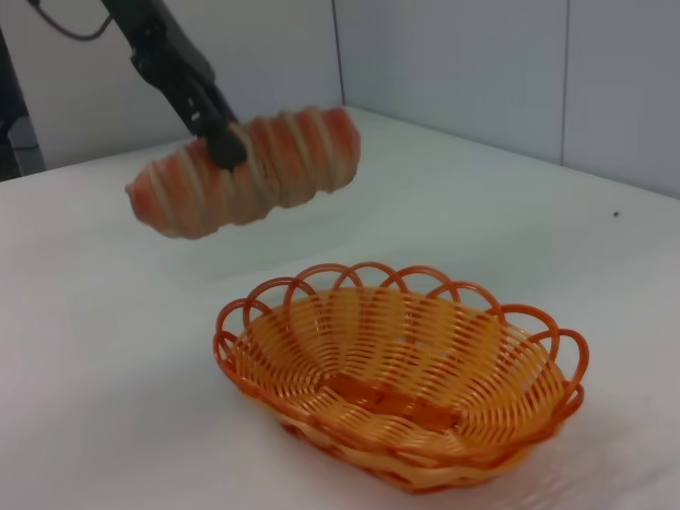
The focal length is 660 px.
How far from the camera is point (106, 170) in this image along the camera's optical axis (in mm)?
775

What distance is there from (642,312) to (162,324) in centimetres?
28.8

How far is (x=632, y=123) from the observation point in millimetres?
535

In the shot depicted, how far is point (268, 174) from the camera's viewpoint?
353 mm

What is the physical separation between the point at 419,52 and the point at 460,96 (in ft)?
0.278

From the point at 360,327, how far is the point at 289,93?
0.614m

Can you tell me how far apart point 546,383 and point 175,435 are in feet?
0.576

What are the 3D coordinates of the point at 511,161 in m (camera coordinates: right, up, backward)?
(0.167, 0.092, -0.644)

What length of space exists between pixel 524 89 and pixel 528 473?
1.461 ft

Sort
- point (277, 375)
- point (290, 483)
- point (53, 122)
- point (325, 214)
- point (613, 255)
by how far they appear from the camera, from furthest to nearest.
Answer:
point (53, 122), point (325, 214), point (613, 255), point (277, 375), point (290, 483)

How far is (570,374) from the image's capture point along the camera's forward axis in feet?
1.081

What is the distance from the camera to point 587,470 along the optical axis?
273 millimetres

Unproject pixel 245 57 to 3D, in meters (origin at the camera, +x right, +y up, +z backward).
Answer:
(-0.123, 0.258, -0.867)

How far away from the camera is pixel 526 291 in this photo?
41.1 cm

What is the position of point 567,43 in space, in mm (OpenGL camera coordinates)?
(196, 182, -570)

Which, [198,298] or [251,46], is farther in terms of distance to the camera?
[251,46]

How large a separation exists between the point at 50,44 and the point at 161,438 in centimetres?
60.0

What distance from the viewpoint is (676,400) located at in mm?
304

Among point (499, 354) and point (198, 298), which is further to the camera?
point (198, 298)

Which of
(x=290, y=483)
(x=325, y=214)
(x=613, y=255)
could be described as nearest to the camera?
(x=290, y=483)

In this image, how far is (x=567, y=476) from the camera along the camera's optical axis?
271 millimetres

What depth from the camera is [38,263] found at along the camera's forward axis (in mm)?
542
